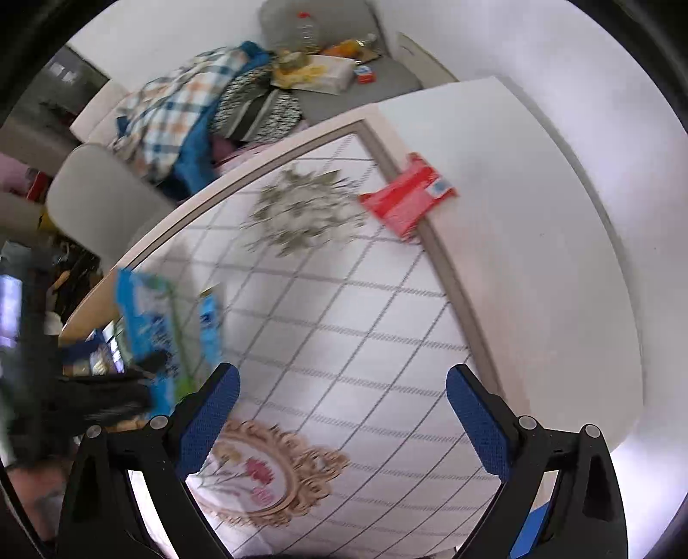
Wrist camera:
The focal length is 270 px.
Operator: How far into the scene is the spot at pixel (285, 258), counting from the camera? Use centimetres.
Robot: 32.5 cm
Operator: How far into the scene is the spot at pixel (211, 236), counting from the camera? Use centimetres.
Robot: 35.4 cm
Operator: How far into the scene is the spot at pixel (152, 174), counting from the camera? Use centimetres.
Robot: 65.1 cm
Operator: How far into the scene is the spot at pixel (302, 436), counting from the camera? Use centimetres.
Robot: 29.4 cm
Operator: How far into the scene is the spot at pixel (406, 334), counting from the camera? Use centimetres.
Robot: 28.7 cm
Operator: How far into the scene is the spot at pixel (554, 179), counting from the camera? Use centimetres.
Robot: 27.0 cm
